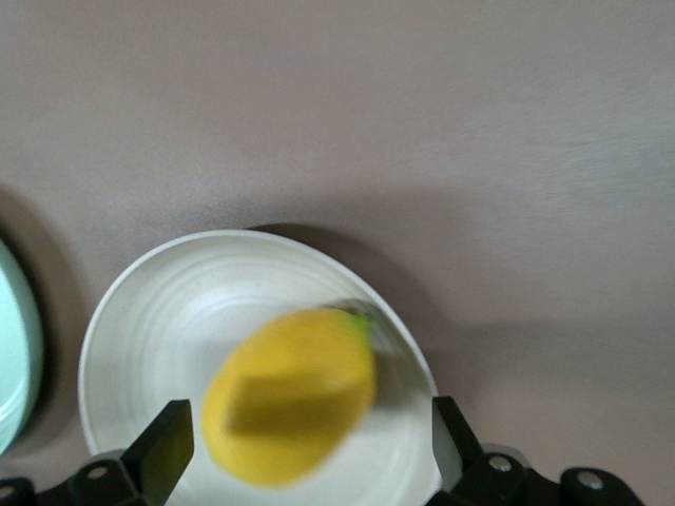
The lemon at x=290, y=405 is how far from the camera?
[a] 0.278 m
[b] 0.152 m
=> [b]
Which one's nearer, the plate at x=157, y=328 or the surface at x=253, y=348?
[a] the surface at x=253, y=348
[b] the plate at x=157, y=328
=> [a]
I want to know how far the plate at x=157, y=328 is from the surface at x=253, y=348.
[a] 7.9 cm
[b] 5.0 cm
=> [a]
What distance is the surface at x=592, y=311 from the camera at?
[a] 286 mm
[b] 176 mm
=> [b]
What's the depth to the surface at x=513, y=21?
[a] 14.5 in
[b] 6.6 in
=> [b]
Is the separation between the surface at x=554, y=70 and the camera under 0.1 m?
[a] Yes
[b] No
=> [b]
